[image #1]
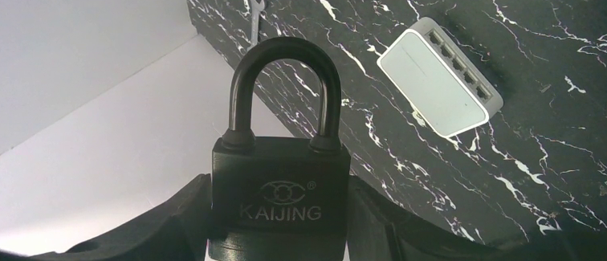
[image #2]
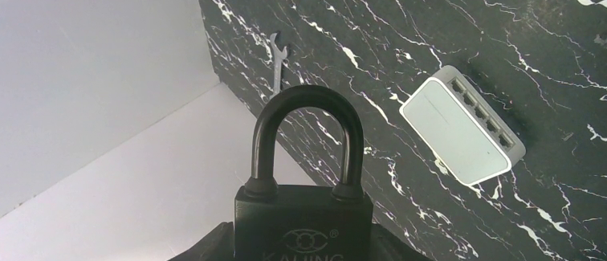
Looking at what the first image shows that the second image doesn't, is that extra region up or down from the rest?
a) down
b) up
a
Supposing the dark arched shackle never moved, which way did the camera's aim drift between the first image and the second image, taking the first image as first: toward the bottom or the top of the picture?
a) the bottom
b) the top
b
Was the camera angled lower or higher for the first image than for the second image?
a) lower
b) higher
a
